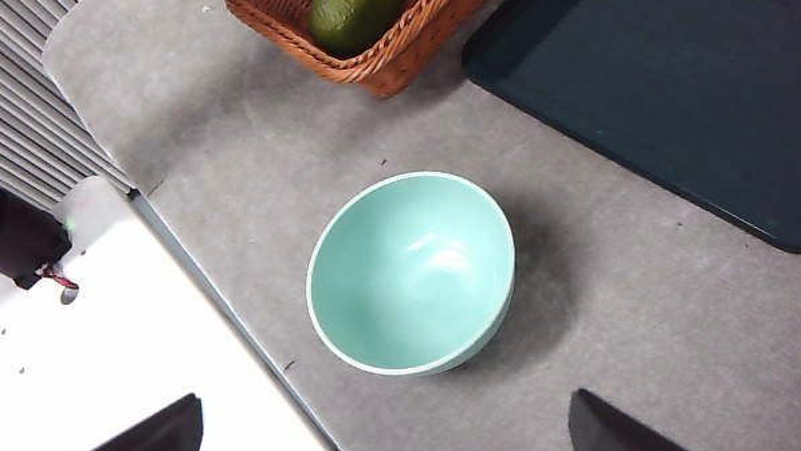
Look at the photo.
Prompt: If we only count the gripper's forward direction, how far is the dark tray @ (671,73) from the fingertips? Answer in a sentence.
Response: Ignoring sideways offset, the dark tray @ (671,73) is ahead of the fingertips along the tool axis by 28.3 centimeters.

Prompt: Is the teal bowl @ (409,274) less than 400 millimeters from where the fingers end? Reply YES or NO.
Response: YES.

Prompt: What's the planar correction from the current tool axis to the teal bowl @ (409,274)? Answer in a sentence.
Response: It's 1.4 centimeters right and 7.0 centimeters down in the gripper's frame.

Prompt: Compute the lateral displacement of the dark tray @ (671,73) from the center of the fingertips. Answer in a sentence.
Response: The lateral move that lines the hand up with the dark tray @ (671,73) is 17.3 centimeters right.

